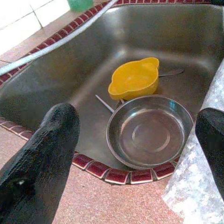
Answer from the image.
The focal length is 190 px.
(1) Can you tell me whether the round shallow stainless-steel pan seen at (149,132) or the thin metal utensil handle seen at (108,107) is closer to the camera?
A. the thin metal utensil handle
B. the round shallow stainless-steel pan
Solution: B
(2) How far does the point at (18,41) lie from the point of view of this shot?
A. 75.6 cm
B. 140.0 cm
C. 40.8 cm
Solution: C
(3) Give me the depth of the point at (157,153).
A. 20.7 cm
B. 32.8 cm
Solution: B
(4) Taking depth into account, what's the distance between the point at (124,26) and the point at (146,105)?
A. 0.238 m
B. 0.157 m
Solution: A
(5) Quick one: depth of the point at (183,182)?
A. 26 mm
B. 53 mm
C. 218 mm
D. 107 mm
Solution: D
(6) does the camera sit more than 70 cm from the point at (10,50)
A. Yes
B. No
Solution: B
